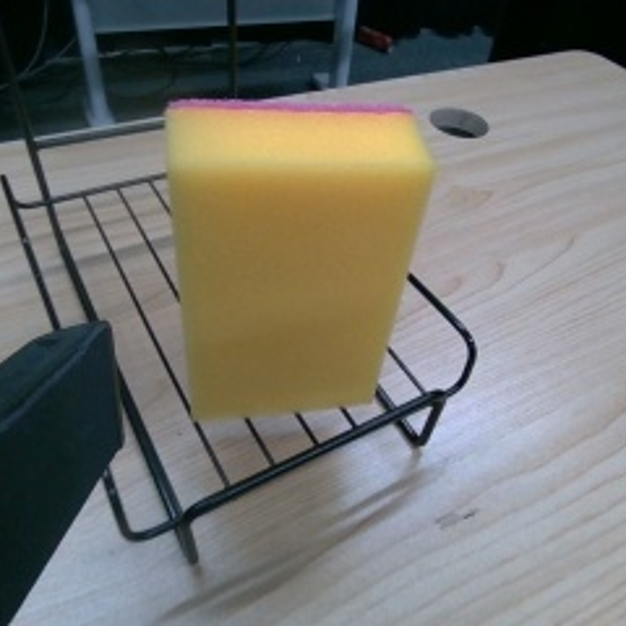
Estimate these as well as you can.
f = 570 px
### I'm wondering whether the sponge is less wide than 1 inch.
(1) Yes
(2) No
(2)

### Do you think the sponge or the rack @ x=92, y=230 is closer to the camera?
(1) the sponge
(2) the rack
(1)

